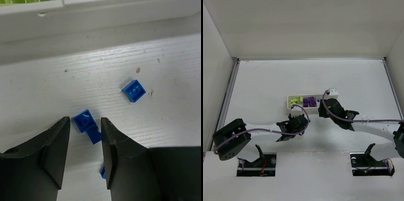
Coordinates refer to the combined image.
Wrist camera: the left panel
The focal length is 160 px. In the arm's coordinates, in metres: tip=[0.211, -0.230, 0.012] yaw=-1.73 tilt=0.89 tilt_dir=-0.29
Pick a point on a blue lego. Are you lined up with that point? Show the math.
Blue lego: pixel (83, 121)
Going straight down, the gripper lands at: (87, 120)
Gap right in the picture ~ -0.004 m
Gap up in the picture ~ -0.002 m
Picture right, in the arm's axes = (cos(yaw), sin(yaw)) = (cos(-1.73), sin(-1.73)) = (-0.159, -0.987)
Picture up, in the arm's axes = (-sin(yaw), cos(yaw)) = (0.987, -0.159)
Move = gap right * picture right + gap up * picture up = -0.004 * (-0.159, -0.987) + (-0.002) * (0.987, -0.159) = (-0.001, 0.004) m
Goal = tip + move = (0.211, -0.230) + (-0.001, 0.004) = (0.210, -0.226) m
Length of the move = sqrt((-0.001)**2 + 0.004**2) = 0.004 m
Lined up (within 0.02 m)? 0.004 < 0.02, so yes
